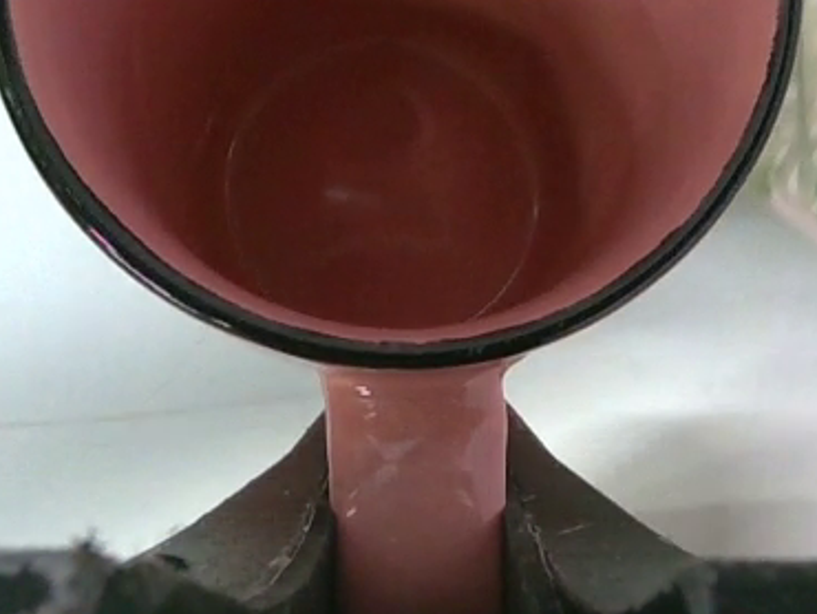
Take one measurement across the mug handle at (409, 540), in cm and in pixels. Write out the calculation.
Real size ≈ 1.6 cm
Edges: (338, 543), (502, 537)
Apparent size = √((502 − 338)² + (543 − 537)²) = 164 px
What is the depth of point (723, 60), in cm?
10.1
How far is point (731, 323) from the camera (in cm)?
28.2
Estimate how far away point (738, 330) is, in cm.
28.3
